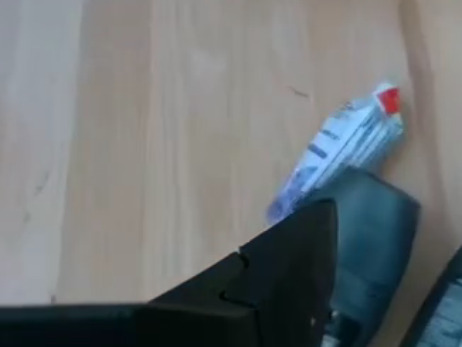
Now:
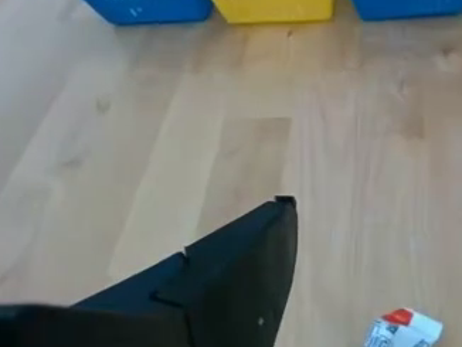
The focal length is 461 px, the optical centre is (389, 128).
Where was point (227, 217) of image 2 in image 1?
out of view
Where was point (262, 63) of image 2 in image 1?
out of view
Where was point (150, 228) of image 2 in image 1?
[44, 13]
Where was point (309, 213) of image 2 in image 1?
out of view
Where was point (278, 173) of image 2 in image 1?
out of view
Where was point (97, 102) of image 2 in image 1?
out of view
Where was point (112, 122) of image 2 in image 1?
out of view
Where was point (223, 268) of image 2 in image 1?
on the gripper
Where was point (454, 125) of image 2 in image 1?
out of view
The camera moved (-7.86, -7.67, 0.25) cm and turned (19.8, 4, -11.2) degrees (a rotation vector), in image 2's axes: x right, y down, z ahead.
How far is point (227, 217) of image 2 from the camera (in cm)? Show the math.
In image 1: out of view, so can't triangulate
Depth by eye ≈ 27.6 cm
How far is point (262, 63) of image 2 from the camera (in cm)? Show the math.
In image 1: out of view, so can't triangulate
Depth by eye ≈ 36.1 cm
